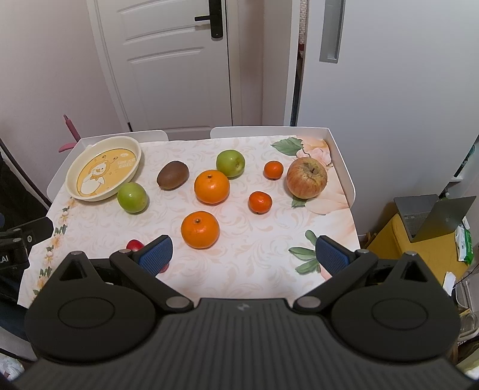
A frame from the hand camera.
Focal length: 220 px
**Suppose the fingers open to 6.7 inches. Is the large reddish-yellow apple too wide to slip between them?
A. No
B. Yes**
A.

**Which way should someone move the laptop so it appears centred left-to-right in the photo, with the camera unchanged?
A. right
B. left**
B.

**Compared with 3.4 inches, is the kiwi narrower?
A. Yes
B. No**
A.

